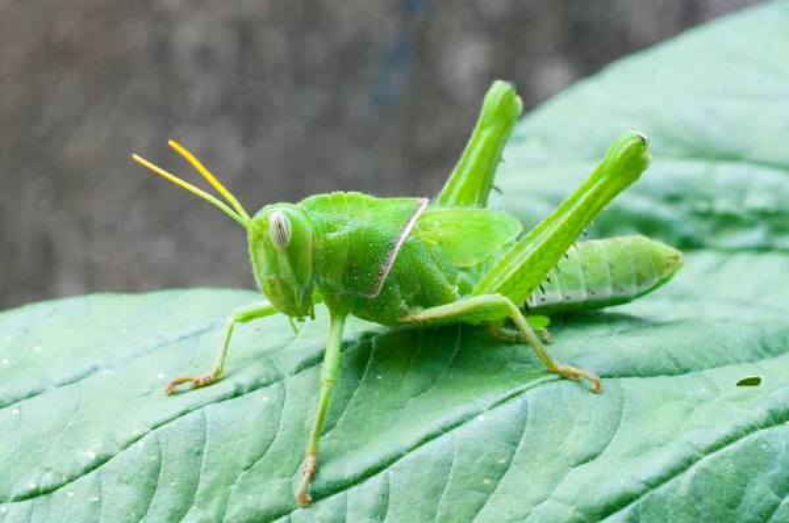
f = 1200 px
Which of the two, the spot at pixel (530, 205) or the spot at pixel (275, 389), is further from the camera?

The spot at pixel (530, 205)

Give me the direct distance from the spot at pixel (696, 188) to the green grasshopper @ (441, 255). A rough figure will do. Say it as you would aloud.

Three centimetres

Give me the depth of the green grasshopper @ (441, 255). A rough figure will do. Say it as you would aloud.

Eleven centimetres

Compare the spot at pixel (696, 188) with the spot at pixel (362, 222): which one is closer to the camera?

The spot at pixel (362, 222)

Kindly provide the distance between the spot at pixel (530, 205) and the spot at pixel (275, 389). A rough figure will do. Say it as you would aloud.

Four centimetres

